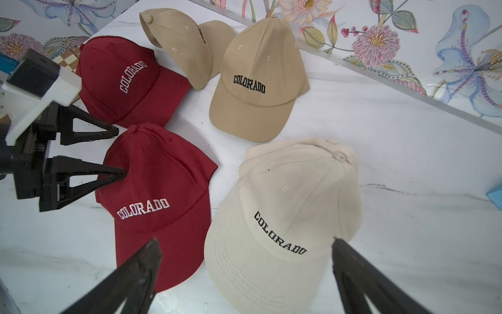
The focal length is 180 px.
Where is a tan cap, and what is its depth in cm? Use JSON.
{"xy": [262, 83], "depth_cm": 33.9}
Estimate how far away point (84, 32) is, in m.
0.54
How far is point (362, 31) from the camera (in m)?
0.39
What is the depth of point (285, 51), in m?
0.33
